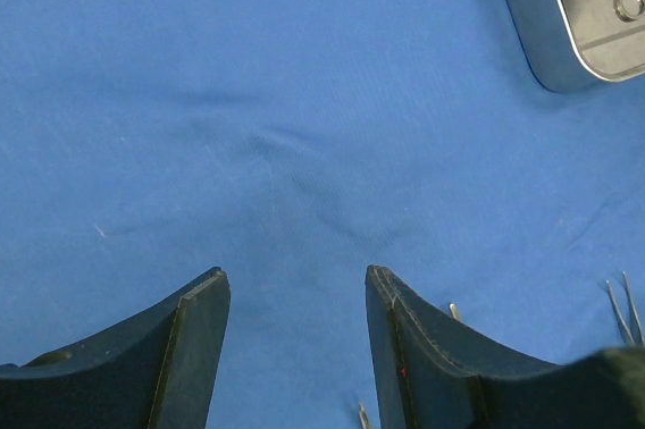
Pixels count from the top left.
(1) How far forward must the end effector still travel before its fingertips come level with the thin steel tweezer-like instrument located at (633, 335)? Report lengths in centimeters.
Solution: About 5.5 cm.
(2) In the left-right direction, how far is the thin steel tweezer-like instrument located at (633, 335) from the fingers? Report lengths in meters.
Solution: 0.231 m to the right.
